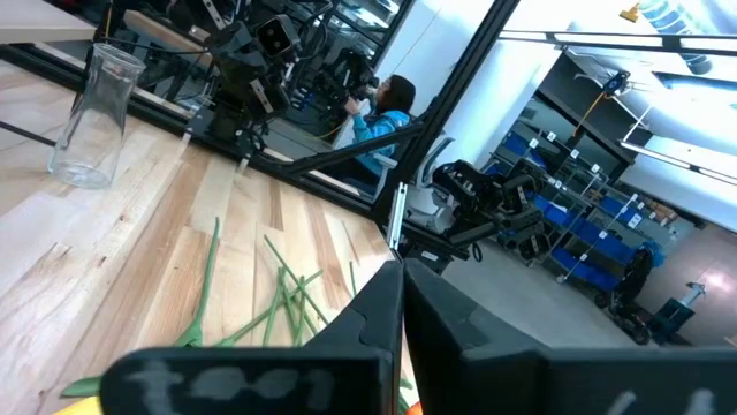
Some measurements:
To reach the green leaf seen at (85, 387), the hand has to go left.
The approach-axis offset between the TCP and the green leaf seen at (85, 387) is 8.1 cm.
In the camera picture, the vertical way to aim at the green leaf seen at (85, 387) is down.
